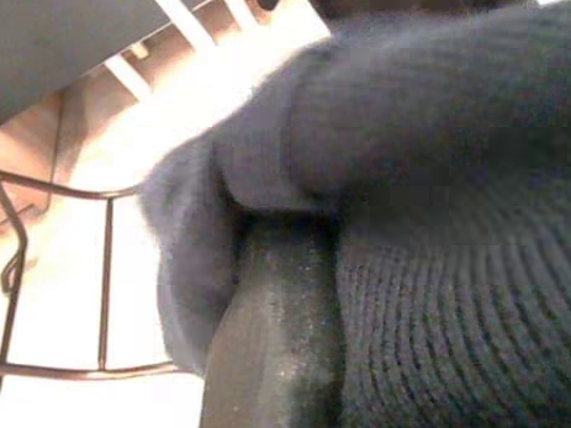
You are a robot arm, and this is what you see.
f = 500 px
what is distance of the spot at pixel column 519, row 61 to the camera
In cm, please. ~6.2 cm
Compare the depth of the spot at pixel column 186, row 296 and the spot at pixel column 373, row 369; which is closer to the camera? The spot at pixel column 373, row 369
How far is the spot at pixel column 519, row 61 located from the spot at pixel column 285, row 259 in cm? ~3.9 cm
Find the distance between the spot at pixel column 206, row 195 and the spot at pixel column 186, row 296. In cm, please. ~1.7 cm
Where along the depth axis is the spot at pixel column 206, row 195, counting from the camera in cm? ~7.3 cm
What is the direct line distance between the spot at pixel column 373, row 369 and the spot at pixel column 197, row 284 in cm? ~3.1 cm
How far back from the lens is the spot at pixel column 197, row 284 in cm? ~7.7 cm
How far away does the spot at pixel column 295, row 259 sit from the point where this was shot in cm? ~6.5 cm
